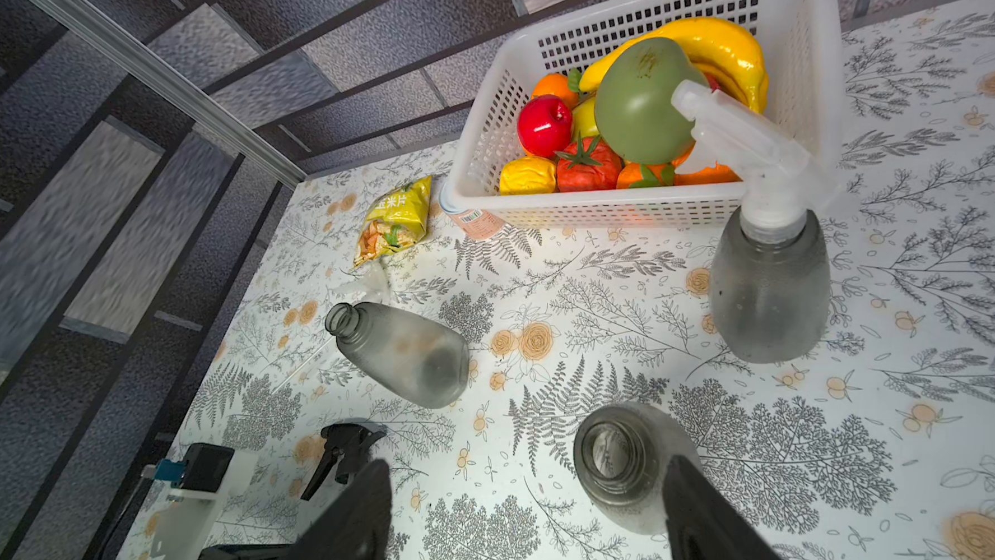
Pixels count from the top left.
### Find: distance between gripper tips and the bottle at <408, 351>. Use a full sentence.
From the end effector fingertips to the bottle at <408, 351> it is 0.274 meters.

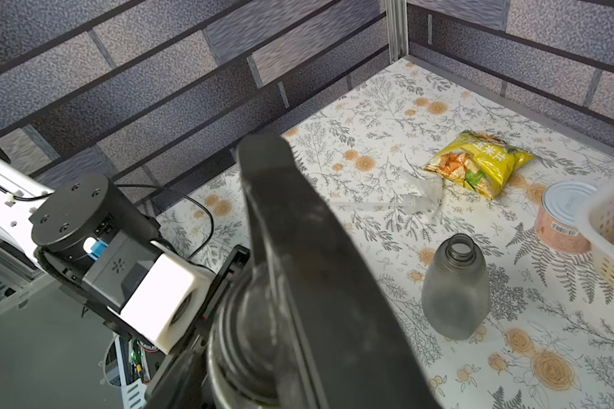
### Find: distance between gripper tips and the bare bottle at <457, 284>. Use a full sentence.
From the end effector fingertips to the bare bottle at <457, 284> it is 0.367 meters.

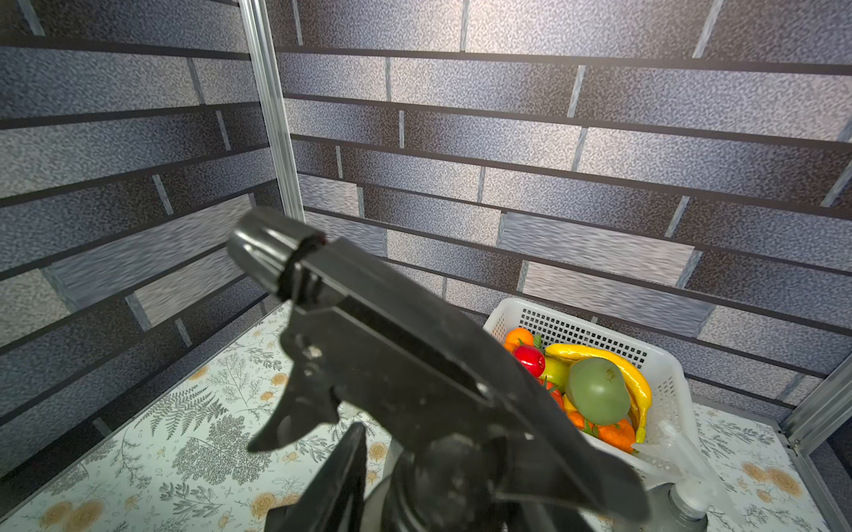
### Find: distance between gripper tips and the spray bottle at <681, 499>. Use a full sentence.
From the end effector fingertips to the spray bottle at <681, 499> it is 0.409 meters.

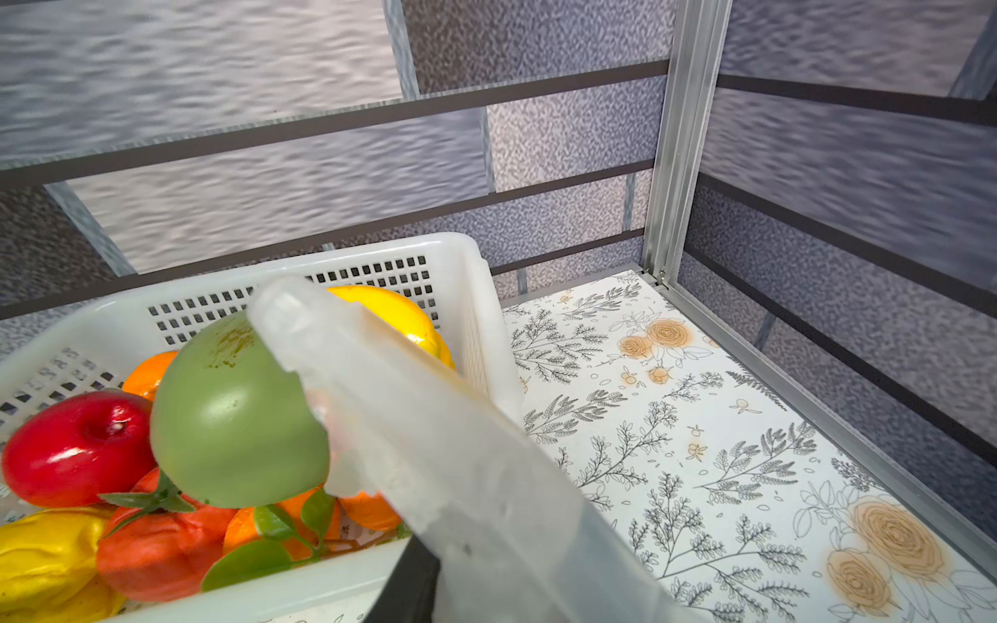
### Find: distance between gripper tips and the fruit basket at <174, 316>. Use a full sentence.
From the end effector fingertips to the fruit basket at <174, 316> it is 0.382 meters.

